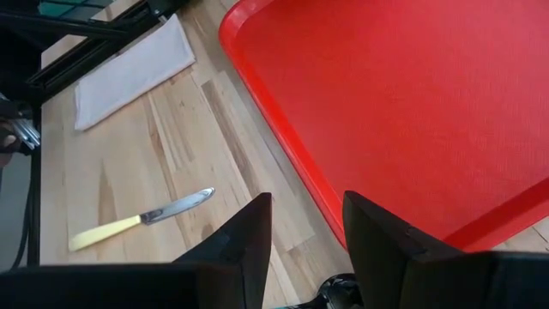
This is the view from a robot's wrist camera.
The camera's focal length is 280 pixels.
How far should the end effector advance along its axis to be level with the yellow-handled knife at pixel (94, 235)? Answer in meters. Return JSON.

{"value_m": 0.205}

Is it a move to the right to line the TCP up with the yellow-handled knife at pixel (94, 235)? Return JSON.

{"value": false}

